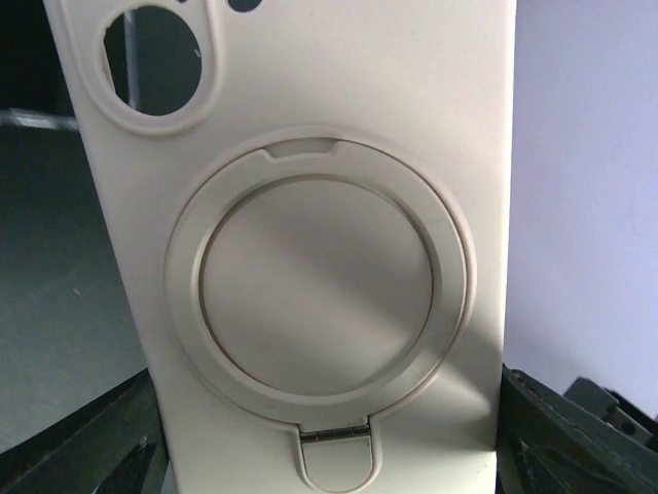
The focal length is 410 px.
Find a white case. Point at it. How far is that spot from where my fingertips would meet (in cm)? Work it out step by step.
Where the fingertips would meet: at (332, 390), depth ≈ 9.6 cm
White case: at (306, 220), depth ≈ 7.3 cm
Forward = object depth − fingertip depth = 7.3 − 9.6 = -2.3 cm
Right of the fingertips ≈ -0.5 cm
Down from the fingertips ≈ -3.8 cm
Straight-line distance = √(forward² + right² + down²) = √((-2.3)² + (-0.5)² + (-3.8)²) = 4.5 cm
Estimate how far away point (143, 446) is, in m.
0.082
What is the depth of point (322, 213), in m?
0.073
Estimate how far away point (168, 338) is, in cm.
7.8
